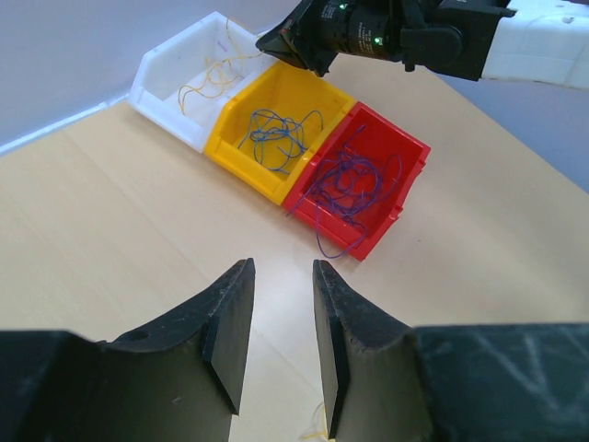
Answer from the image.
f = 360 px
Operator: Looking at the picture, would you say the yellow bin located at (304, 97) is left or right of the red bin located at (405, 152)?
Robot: left
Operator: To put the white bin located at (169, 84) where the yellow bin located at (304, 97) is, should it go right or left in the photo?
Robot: right
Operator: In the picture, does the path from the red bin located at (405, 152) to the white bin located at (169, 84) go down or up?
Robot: up
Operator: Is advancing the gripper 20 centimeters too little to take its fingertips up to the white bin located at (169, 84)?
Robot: yep
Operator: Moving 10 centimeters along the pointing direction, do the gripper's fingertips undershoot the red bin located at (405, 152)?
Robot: yep
